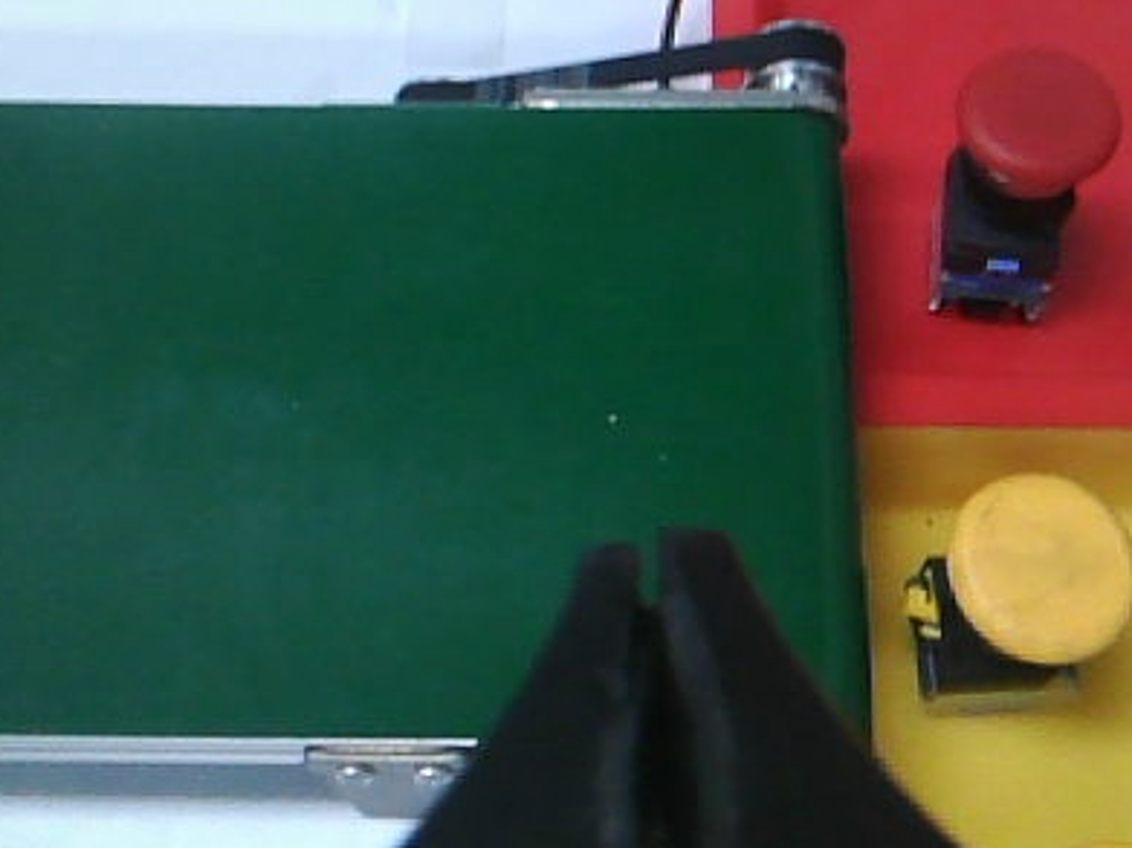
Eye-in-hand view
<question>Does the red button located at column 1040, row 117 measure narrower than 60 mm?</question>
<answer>Yes</answer>
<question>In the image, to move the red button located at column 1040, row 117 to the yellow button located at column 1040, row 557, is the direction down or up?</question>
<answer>Down</answer>
